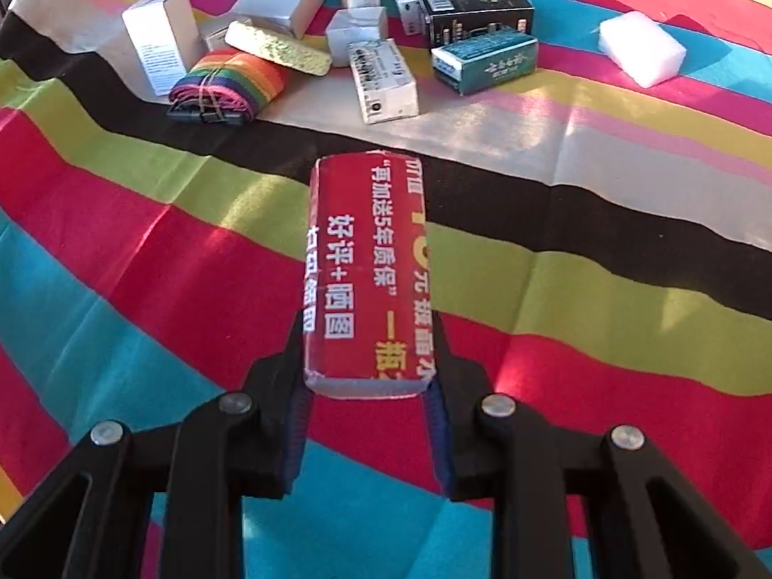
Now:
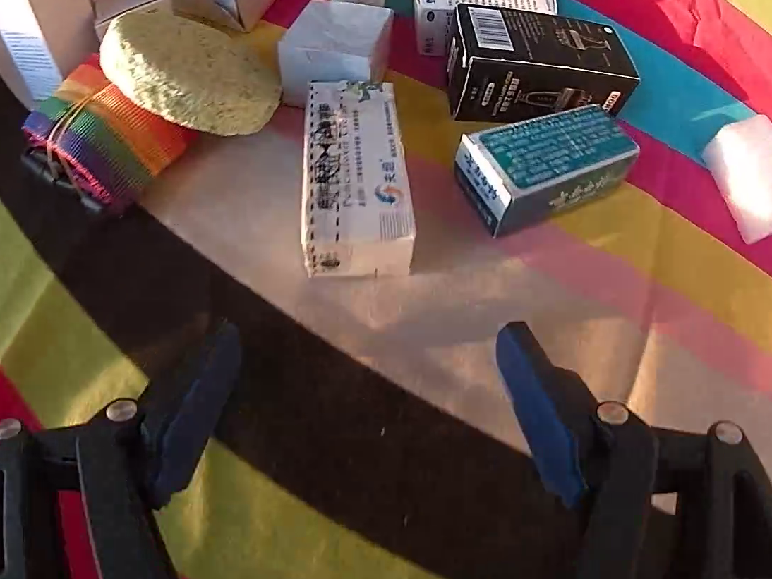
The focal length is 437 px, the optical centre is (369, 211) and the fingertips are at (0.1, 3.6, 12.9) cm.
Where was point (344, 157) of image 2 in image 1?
[374, 65]
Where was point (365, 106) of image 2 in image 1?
[380, 47]
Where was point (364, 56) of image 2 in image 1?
[374, 26]
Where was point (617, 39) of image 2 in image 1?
out of view
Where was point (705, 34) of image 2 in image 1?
out of view
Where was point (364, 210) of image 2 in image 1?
[388, 78]
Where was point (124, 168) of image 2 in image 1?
[253, 92]
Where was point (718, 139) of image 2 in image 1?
[600, 30]
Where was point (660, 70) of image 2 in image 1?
[560, 9]
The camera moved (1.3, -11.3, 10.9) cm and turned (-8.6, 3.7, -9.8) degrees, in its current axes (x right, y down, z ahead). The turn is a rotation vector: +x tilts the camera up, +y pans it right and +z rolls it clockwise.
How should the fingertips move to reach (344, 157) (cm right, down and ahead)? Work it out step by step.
In image 1: (374, 65)
Lens distortion: too large to triangulate
Estimated depth ~ 13.9 cm
Right of the camera = (x - centre x) * depth / focal length = (344 - 369) * 13.9 / 437 = -0.8 cm
Down from the camera = (y - centre y) * depth / focal length = (157 - 211) * 13.9 / 437 = -1.7 cm
Offset = (right, down, depth) - fingertips = (-0.8, -1.7, 13.9) - (0.1, 3.6, 12.9) = (-0.9, -5.3, 1.0) cm
Between the fingers? no
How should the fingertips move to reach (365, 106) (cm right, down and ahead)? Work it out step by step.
In image 1: (380, 47)
Lens distortion: too large to triangulate
Estimated depth ~ 15.3 cm
Right of the camera = (x - centre x) * depth / focal length = (365 - 369) * 15.3 / 437 = -0.1 cm
Down from the camera = (y - centre y) * depth / focal length = (106 - 211) * 15.3 / 437 = -3.7 cm
Offset = (right, down, depth) - fingertips = (-0.1, -3.7, 15.3) - (0.1, 3.6, 12.9) = (-0.2, -7.3, 2.4) cm
Between the fingers? no
